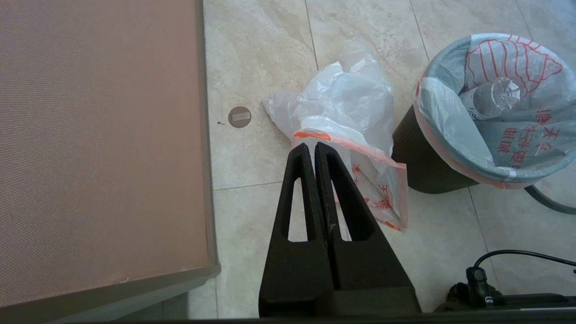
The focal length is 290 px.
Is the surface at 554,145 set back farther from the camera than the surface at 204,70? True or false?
false
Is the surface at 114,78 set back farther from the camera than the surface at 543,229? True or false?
false
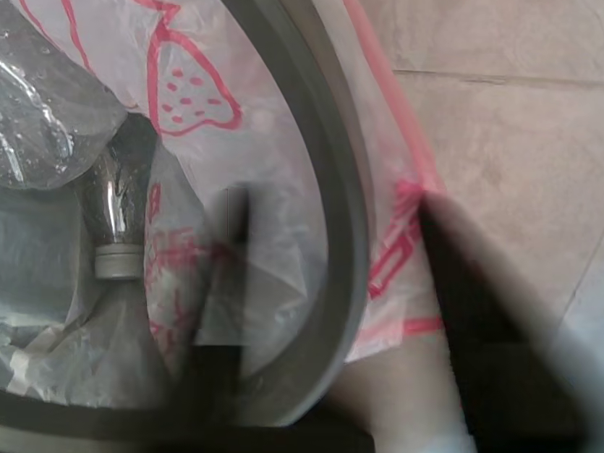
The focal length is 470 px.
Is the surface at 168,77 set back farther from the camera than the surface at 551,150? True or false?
false
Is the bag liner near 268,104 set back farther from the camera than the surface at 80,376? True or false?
false
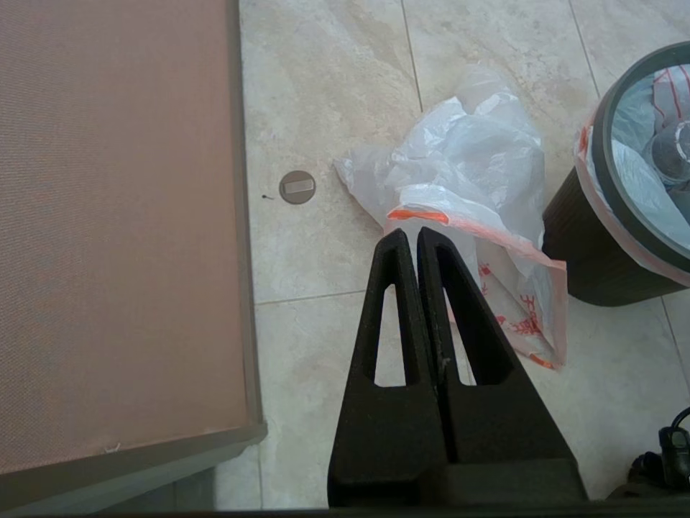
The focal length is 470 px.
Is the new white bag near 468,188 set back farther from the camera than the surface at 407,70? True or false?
false
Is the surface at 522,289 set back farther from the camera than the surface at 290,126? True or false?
false
